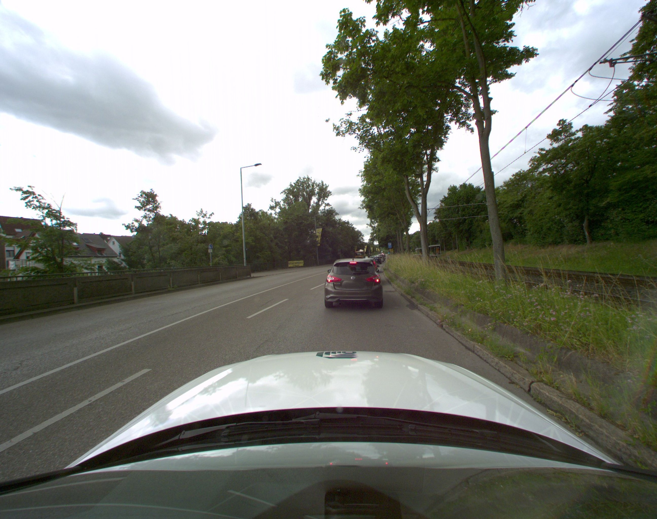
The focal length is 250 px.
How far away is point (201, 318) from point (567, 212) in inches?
1024

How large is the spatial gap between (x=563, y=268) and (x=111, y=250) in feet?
221

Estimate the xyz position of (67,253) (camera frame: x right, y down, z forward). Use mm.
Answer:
(-16226, -250, 14993)

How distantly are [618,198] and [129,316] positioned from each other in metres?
26.6

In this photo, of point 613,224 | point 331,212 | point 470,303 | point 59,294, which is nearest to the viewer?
point 470,303

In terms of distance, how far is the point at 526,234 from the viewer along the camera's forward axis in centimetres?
2924

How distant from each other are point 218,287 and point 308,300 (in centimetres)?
757

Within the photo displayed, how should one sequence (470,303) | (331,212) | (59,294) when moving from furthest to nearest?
(331,212) → (59,294) → (470,303)

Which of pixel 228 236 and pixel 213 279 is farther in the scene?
pixel 228 236

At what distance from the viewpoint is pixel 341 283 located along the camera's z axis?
23.5ft

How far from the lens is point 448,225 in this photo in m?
49.2

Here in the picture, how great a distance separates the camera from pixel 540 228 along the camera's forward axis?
80.2 feet

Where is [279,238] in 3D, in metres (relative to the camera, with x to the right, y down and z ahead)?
(-10.19, -3.72, 46.47)

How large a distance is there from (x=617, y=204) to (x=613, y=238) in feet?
8.09

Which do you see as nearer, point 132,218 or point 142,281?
point 142,281

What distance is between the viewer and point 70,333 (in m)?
5.33

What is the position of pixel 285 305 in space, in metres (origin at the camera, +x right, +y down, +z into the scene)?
(-1.58, 1.55, 8.16)

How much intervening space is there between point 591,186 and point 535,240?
851 cm

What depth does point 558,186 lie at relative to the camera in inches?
755

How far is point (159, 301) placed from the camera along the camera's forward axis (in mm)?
9480

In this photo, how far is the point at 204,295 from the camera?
10.7 m

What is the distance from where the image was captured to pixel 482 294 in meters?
4.83

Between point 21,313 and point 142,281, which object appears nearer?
point 21,313
